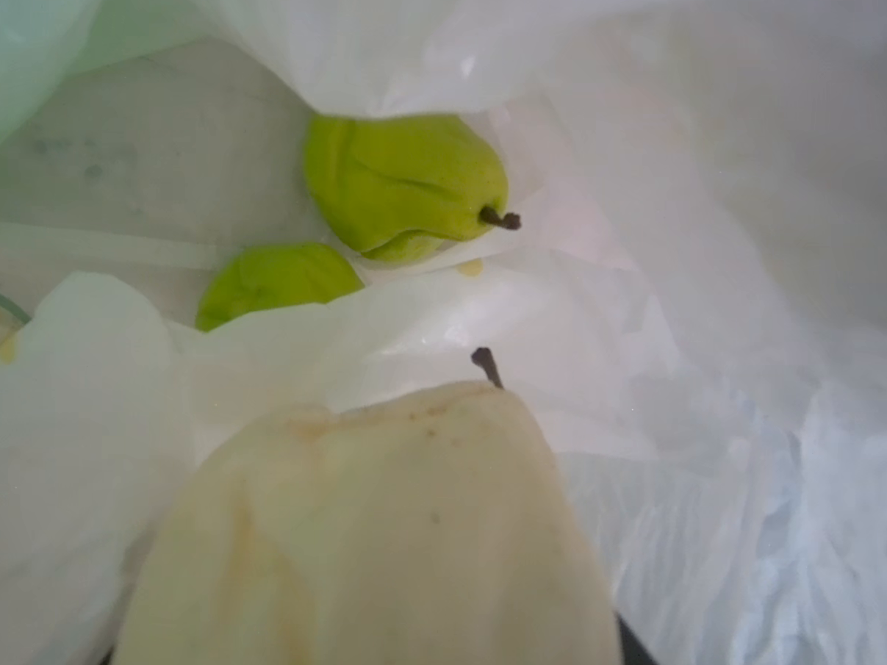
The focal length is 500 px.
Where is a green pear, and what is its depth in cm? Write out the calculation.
Pixel: (406, 180)
Opposite edges: (309, 189), (507, 188)
Size in the image = sqrt((507 - 309)**2 + (189 - 188)**2) = 198 px
Physical size ~ 7.8 cm
Distance = focal length * physical size / size in the image = 500 * 7.8 / 198 = 19.7 cm
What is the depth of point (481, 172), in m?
0.189
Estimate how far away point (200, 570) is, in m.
0.070
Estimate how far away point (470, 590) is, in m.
0.066
